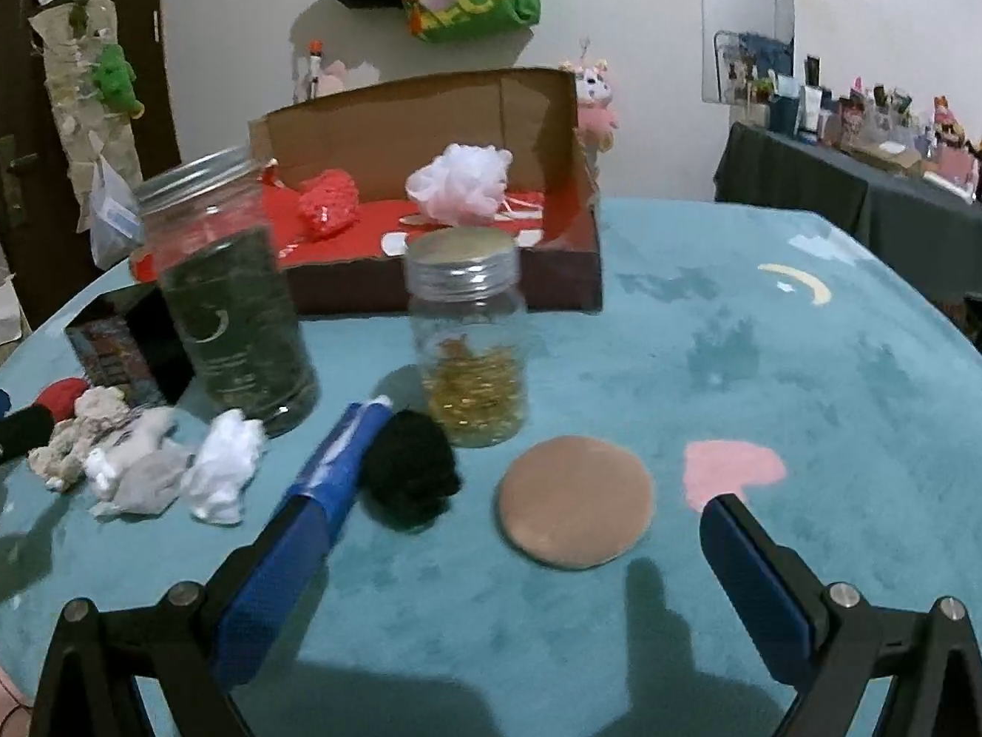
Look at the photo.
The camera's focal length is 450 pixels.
length of the grey-lidded jar at [467, 311]: 8.4 cm
camera range to the grey-lidded jar at [467, 311]: 14.8 cm
breadth of the grey-lidded jar at [467, 311]: 4.2 cm
